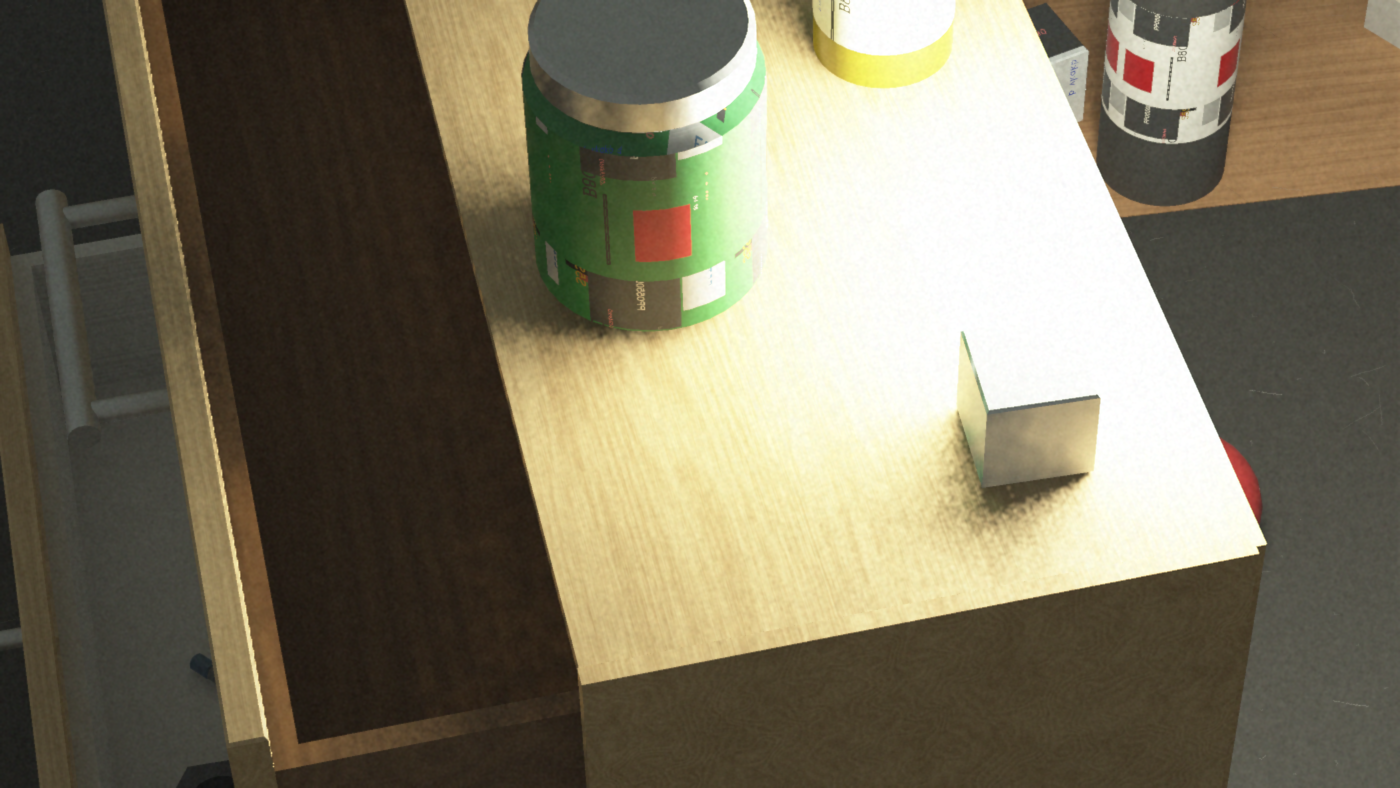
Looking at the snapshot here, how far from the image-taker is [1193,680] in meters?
1.018

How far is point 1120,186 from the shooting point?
1.555 m

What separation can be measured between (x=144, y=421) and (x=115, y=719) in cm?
16.2

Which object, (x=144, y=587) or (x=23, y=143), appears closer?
(x=144, y=587)

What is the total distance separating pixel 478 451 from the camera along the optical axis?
1154 millimetres

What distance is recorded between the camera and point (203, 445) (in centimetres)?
102.8

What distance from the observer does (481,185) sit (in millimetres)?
1090

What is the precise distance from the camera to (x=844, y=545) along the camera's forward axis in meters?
0.984

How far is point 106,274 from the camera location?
1430 mm

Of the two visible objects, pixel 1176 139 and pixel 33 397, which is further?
pixel 1176 139

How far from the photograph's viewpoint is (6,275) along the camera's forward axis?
1387 mm

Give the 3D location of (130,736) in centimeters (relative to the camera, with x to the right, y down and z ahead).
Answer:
(-22.9, 13.8, 134.7)

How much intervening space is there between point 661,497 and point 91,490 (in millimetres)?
503

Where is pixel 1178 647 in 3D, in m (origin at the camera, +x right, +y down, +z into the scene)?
(0.143, 0.076, 1.004)

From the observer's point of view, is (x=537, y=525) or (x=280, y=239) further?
(x=280, y=239)

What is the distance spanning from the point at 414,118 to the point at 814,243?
25.3 cm

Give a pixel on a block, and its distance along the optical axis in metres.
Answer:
(1027, 401), 0.975 metres

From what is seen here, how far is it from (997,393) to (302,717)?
259mm
